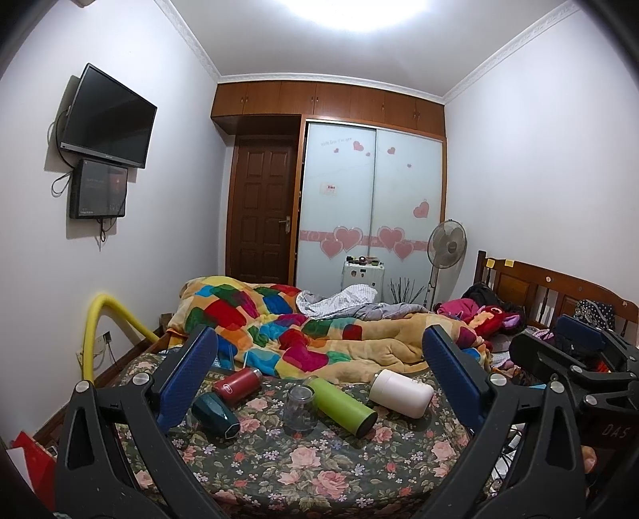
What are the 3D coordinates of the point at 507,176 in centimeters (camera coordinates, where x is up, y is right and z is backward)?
(59.1, 135.9, -133.1)

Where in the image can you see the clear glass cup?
(298, 407)

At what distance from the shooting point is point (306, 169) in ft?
7.591

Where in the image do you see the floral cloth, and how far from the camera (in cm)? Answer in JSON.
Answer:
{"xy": [320, 463], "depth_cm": 32.5}

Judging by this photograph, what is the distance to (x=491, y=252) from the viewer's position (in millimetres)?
1563

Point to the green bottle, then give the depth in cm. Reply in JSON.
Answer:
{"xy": [344, 405], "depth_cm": 42.6}

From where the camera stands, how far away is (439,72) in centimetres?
164.5

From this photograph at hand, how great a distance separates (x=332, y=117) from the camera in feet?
7.208

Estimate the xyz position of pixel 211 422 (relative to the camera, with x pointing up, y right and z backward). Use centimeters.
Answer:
(-30.8, -20.2, -34.9)

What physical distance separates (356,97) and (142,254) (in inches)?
96.80

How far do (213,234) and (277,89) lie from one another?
185.4 centimetres

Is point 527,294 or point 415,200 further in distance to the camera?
point 415,200

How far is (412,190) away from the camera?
2341 millimetres

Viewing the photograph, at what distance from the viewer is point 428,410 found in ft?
1.496

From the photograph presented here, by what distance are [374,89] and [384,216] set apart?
56.37 inches

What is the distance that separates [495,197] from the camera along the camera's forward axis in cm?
149.9

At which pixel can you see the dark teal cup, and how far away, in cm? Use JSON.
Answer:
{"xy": [216, 415], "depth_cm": 35.8}

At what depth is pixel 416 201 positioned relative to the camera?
2.356 metres

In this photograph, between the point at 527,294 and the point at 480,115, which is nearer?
the point at 527,294

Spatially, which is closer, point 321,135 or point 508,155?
point 508,155

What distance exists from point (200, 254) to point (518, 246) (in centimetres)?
289.2
